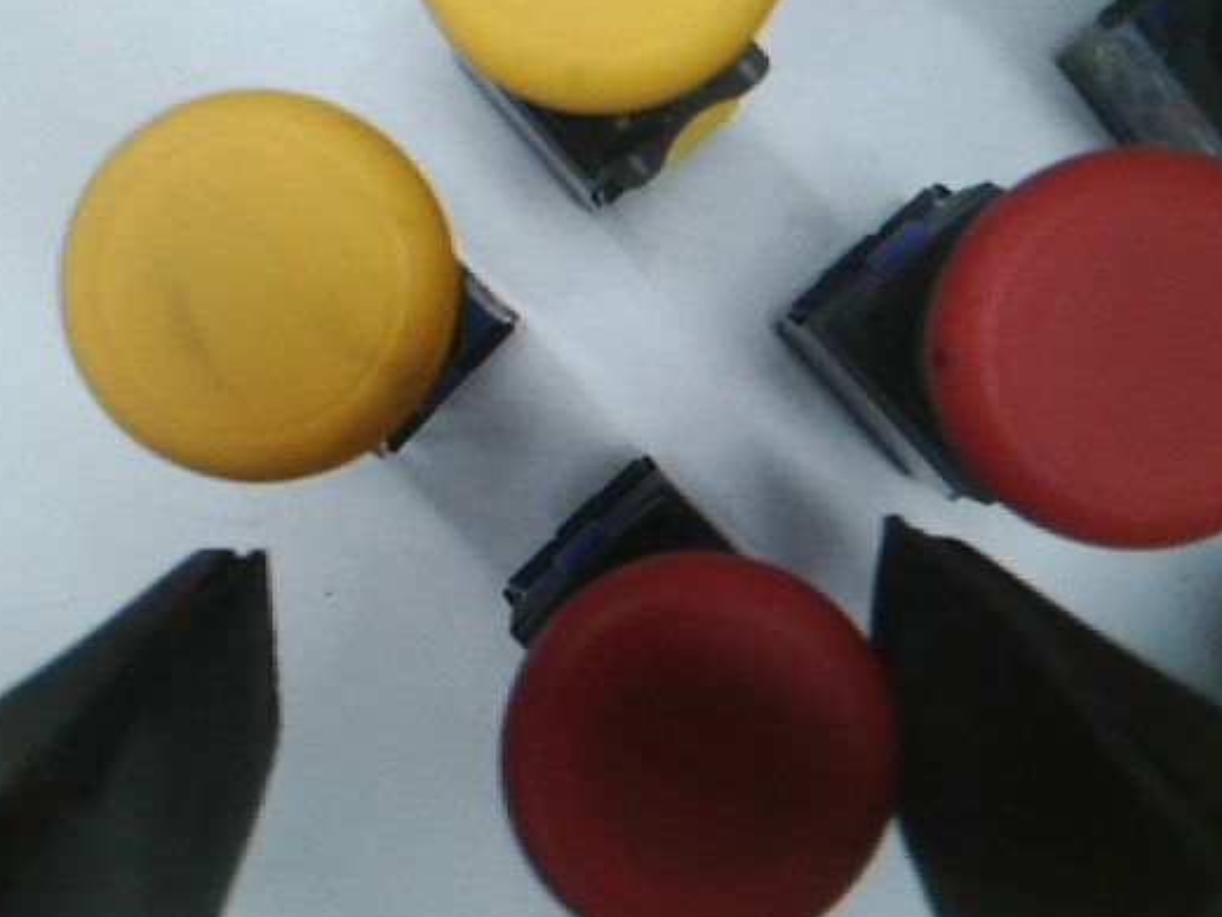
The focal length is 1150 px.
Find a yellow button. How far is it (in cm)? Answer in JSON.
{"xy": [262, 285], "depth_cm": 11.0}
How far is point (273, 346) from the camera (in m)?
0.110
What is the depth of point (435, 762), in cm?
18.5
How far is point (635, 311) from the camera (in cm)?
18.5
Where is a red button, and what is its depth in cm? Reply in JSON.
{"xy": [699, 727], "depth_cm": 10.9}
